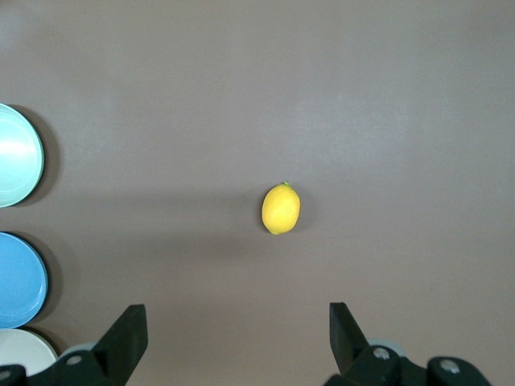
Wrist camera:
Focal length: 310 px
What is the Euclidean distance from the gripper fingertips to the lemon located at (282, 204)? My estimate: 35.9 cm.
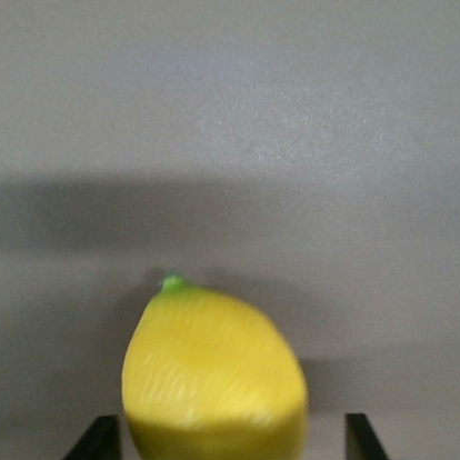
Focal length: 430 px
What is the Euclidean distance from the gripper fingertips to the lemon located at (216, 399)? My estimate: 4.2 cm.
